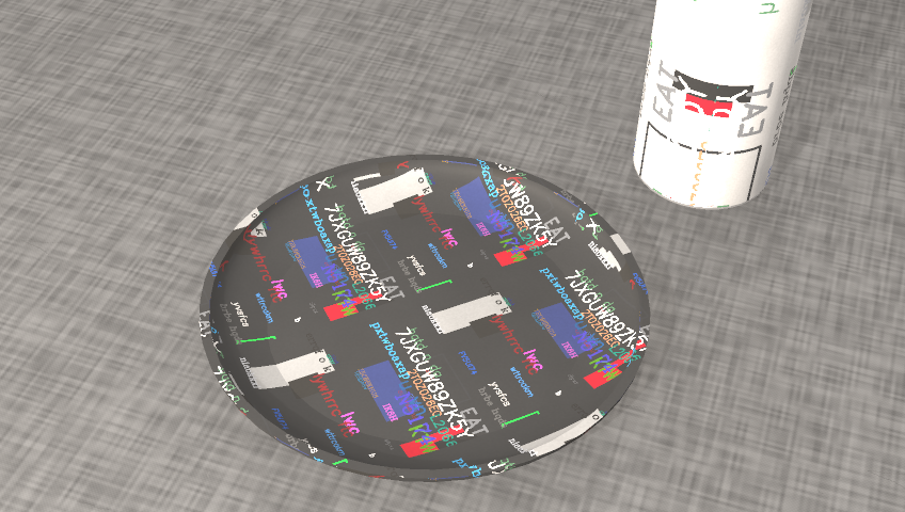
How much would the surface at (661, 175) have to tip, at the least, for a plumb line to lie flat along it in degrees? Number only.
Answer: 0
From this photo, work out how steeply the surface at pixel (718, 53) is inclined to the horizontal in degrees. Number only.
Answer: 90
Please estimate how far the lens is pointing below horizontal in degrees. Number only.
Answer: 44
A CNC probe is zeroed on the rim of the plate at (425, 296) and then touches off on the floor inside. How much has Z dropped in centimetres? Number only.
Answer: 1.1
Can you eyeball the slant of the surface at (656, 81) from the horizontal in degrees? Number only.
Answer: 90
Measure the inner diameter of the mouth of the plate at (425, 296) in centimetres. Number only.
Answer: 14.6
